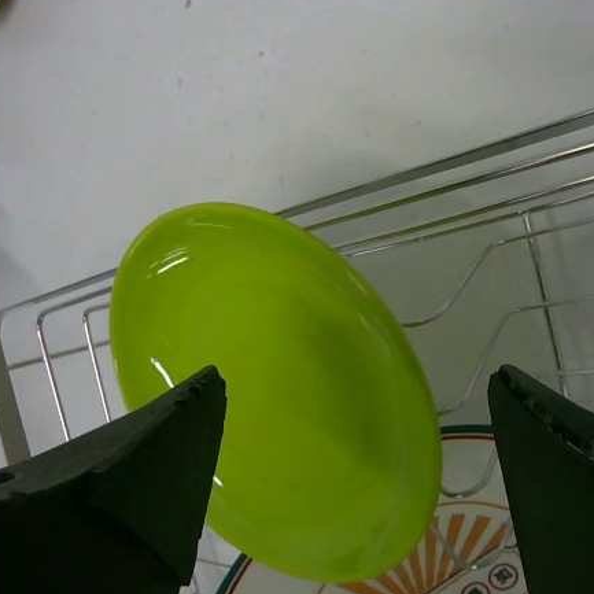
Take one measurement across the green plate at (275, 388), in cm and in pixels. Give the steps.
Real size ≈ 14.8 cm
Opposite edges: (159, 219), (400, 562)
Size in the image = √((400 - 159)² + (562 - 219)²) = 419 px
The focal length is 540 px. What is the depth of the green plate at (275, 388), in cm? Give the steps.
Distance from the camera = focal length · real size / size in the image = 540 · 14.8 / 419 = 19.1 cm
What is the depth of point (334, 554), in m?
0.205
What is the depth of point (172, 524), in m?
0.107
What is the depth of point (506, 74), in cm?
23.4
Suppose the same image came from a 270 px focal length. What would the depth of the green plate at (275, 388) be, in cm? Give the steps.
Distance from the camera = focal length · real size / size in the image = 270 · 14.8 / 419 = 9.5 cm
